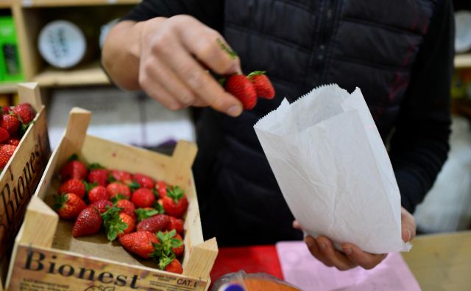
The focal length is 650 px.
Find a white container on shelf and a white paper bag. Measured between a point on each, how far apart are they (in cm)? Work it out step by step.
White container on shelf: at (62, 44), depth: about 162.5 cm
White paper bag: at (335, 169), depth: about 78.2 cm
Gap across the image: about 62.1 cm
Depth gap = 162.5 - 78.2 = 84.3 cm
Total distance = sqrt(gap across the image^2 + depth gap^2) = sqrt(62.1^2 + 84.3^2) = 104.7 cm
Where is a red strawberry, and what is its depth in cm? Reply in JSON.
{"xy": [140, 243], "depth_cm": 80.7}
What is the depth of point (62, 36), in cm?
161.3
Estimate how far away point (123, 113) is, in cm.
176.9
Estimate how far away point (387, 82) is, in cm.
104.0
